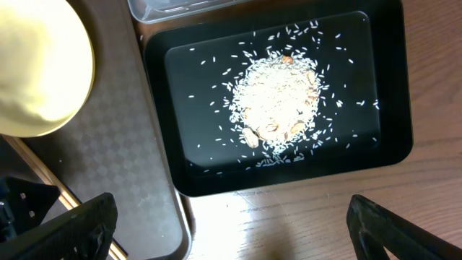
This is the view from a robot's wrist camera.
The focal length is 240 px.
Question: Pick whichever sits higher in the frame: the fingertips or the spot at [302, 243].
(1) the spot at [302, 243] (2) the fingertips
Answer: 2

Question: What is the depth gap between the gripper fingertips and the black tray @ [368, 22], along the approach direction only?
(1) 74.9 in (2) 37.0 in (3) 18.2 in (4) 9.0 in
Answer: 4

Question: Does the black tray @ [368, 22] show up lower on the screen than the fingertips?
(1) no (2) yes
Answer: 1

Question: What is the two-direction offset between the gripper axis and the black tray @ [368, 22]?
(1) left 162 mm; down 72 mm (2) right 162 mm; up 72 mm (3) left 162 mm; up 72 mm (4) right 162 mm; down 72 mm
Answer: 2

